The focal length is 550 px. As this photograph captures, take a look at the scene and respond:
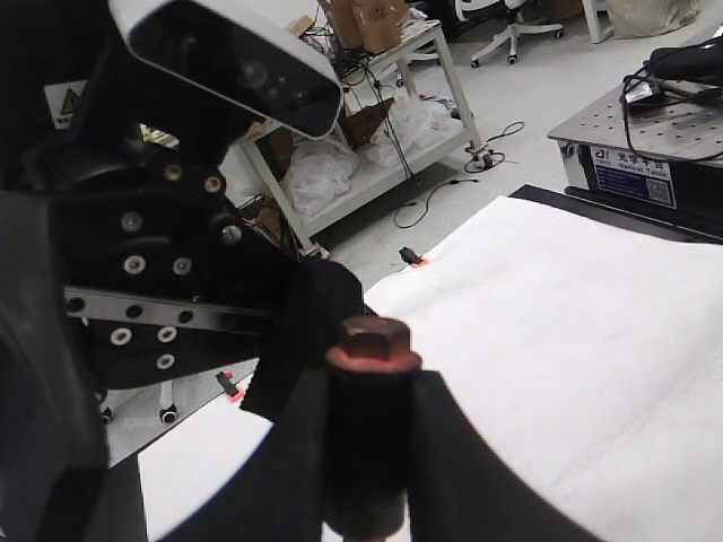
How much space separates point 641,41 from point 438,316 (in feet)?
9.85

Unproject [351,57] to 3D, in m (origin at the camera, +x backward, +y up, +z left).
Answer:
(-2.455, 0.842, 0.066)

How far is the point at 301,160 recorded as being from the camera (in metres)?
2.68

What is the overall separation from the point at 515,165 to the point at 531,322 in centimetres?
201.6

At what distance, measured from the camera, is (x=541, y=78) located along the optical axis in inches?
126.83

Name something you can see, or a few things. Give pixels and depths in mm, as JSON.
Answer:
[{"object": "black sleeve", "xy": [364, 442], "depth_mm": 104}, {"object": "rusty bolt", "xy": [373, 340], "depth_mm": 107}]

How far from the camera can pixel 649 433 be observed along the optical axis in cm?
42.5

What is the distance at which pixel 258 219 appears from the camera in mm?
2489

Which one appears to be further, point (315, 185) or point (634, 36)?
point (634, 36)

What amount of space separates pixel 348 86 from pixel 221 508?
2438mm

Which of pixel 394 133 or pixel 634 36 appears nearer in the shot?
pixel 394 133

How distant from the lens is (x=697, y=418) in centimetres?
41.6

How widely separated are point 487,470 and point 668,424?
1.370 ft

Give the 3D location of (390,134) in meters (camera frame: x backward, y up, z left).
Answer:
(-2.627, 0.532, -0.113)

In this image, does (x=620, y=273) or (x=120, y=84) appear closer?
(x=120, y=84)

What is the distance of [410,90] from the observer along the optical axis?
3030 millimetres

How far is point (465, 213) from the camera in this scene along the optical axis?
2.32 m

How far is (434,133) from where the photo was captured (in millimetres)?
2605
